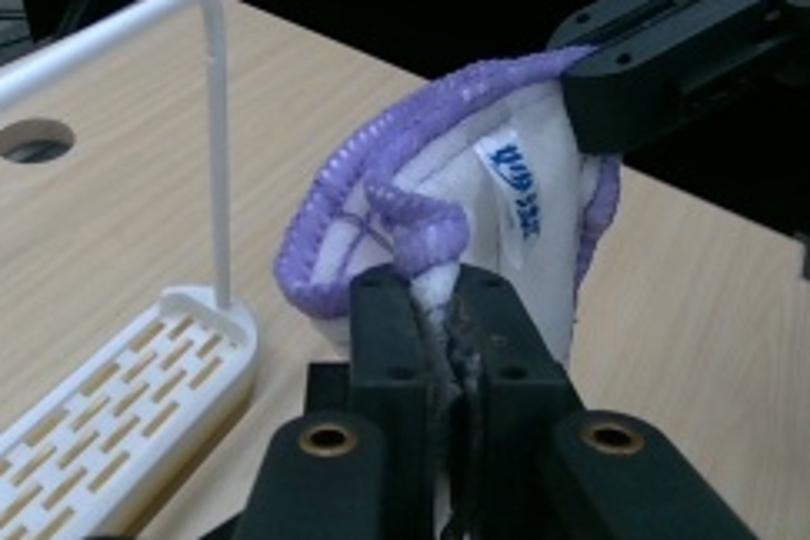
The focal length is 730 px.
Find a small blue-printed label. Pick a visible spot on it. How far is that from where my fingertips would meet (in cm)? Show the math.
Where the fingertips would meet: pixel (428, 318), depth ≈ 11.4 cm
Small blue-printed label: pixel (501, 151), depth ≈ 12.8 cm
Forward = object depth - fingertip depth = 12.8 - 11.4 = 1.4 cm
Right of the fingertips ≈ 1.4 cm
Down from the fingertips ≈ -2.8 cm
Straight-line distance = √(forward² + right² + down²) = √(1.4² + 1.4² + (-2.8)²) = 3.4 cm
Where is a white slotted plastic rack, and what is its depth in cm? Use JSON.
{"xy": [68, 475], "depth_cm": 30.0}
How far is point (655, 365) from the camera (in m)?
0.403
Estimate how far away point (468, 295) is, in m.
0.098
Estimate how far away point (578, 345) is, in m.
0.405
